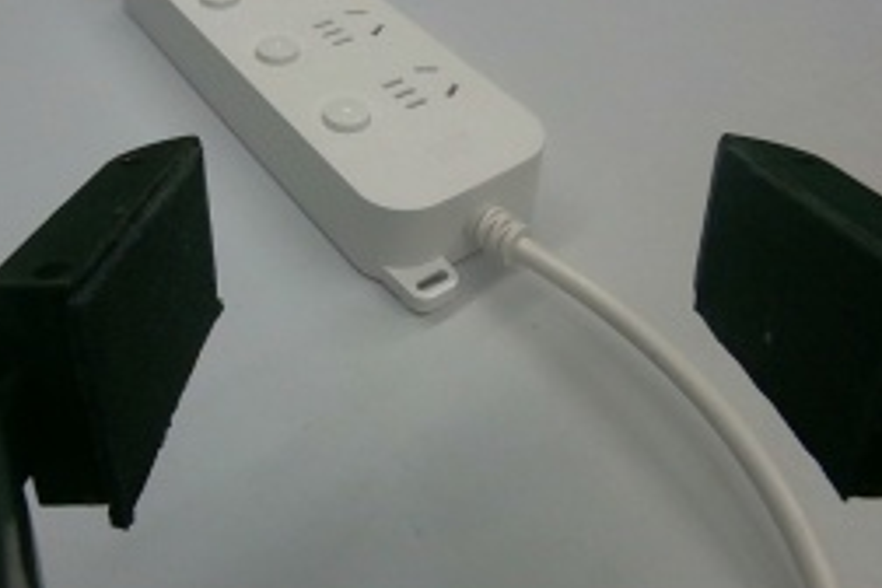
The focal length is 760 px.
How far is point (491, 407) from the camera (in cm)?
20.2
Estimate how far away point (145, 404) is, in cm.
8.6
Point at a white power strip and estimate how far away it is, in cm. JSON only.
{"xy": [393, 141], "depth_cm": 23.0}
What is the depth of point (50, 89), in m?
0.289
